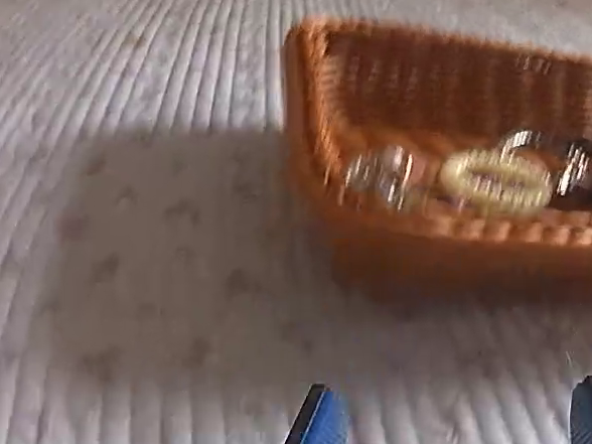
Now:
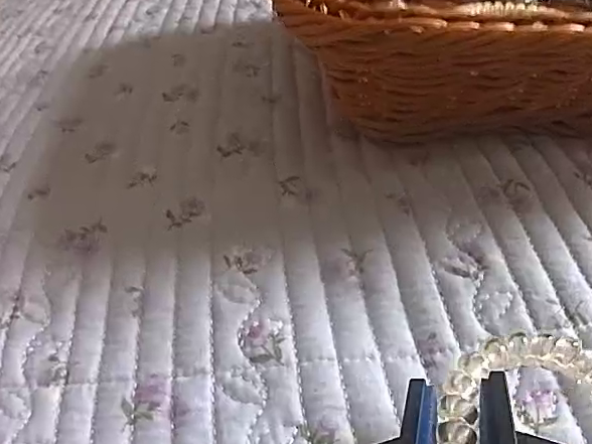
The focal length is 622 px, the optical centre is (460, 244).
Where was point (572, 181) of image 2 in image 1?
[537, 348]
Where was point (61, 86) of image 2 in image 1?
[61, 175]
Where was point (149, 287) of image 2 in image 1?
[168, 425]
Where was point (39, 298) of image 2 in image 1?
[63, 422]
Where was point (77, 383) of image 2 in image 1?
out of view
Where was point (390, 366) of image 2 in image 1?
out of view
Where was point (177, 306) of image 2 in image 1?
out of view
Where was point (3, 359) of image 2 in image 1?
out of view
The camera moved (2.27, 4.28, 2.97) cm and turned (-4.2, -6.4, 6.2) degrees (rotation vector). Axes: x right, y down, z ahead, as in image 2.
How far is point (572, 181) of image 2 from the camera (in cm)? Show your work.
In image 1: (537, 348)
Lens distortion: small
Without the rotation = (537, 348) rotated by (4.2, 6.4, -6.2) degrees = (616, 291)
Disparity in y = 291 - 181 = 110 px
Pixels from centre = 291 - 244 = 47 px
Depth = (focal length * move down - pixels from centre * move ahead) / disparity = (622 * 4.28 - 47 * 2.97) / 110 = (2662.16 - 139.59) / 110 = 2522.57 / 110 = 22.9 cm
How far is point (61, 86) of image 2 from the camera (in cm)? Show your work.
In image 1: (61, 175)
Lens distortion: too large to triangulate
Estimated depth ≈ 24.9 cm
